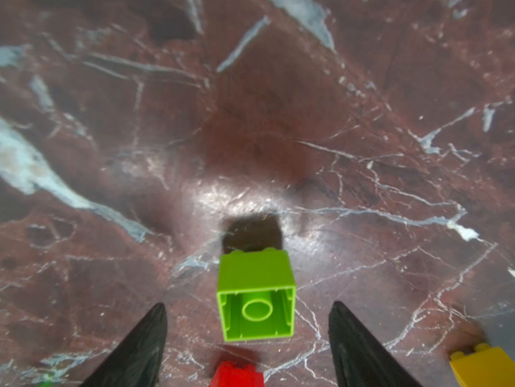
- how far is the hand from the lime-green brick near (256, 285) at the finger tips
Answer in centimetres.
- 1.3 centimetres
